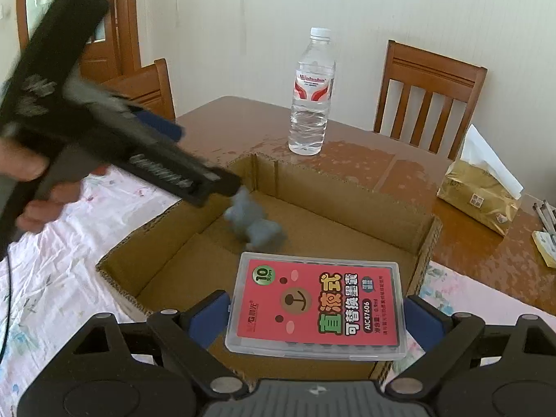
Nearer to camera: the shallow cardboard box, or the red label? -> the red label
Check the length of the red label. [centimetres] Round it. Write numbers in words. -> seven centimetres
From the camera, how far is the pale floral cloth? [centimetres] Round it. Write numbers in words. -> thirty centimetres
